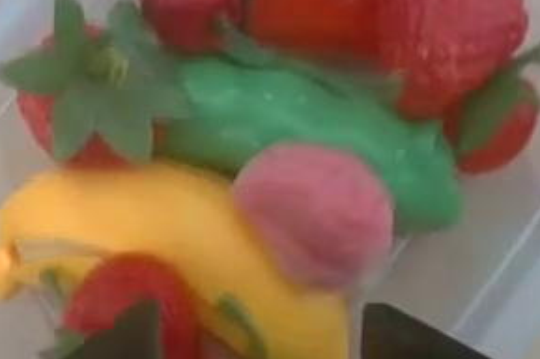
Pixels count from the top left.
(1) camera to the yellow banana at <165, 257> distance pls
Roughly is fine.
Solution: About 5 inches
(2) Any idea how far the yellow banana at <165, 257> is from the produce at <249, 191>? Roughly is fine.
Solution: About 1 inch
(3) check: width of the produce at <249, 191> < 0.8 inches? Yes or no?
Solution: No
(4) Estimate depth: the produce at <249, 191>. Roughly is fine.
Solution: About 5 inches
